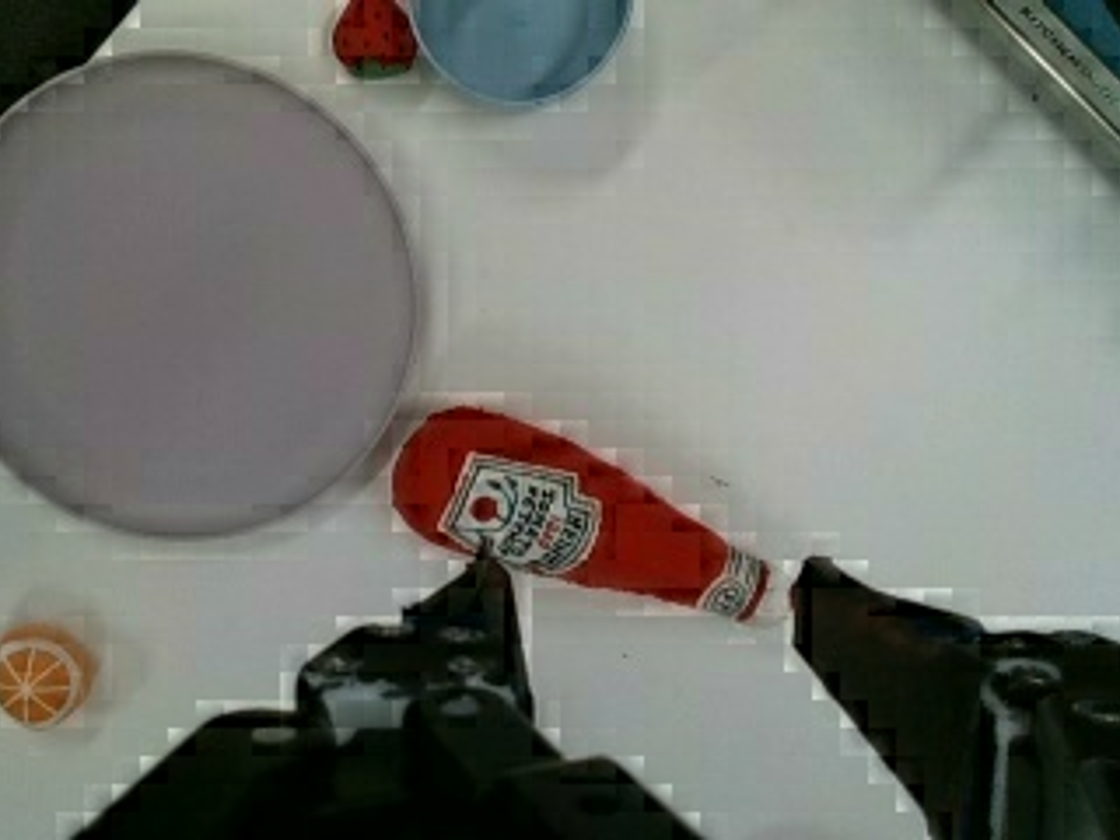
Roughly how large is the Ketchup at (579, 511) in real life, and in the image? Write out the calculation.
True span ≈ 20.0 cm
Edges: (396, 460), (767, 563)
Span in pixels = √((767 − 396)² + (563 − 460)²) = 385 px
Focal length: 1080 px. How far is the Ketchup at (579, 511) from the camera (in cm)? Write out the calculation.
Distance = focal length × true span ÷ span in pixels = 1080 × 20.0 ÷ 385 = 56.1 cm
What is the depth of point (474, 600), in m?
0.143
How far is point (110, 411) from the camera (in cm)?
55.2
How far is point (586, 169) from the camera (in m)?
0.577
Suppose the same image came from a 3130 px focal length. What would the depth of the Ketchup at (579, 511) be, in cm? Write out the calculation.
Distance = focal length × true span ÷ span in pixels = 3130 × 20.0 ÷ 385 = 162.6 cm
